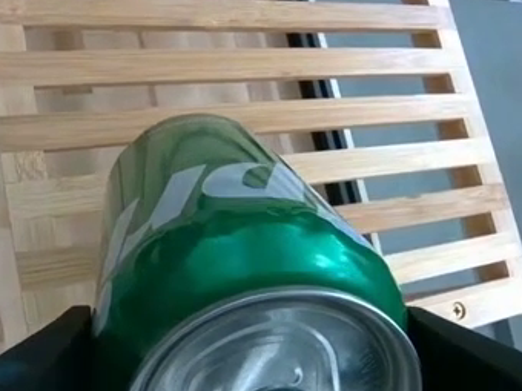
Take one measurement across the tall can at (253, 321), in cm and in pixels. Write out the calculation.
True span ≈ 5.5 cm
Edges: (94, 321), (404, 321)
Apparent span = 404 - 94 = 310 px
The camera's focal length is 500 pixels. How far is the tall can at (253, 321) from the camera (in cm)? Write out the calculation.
Depth = focal length · true span / apparent span = 500 · 5.5 / 310 = 8.9 cm
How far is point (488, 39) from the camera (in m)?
1.853
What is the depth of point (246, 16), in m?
0.239
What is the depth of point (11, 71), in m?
0.196
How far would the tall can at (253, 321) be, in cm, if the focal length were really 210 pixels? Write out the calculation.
Depth = focal length · true span / apparent span = 210 · 5.5 / 310 = 3.7 cm
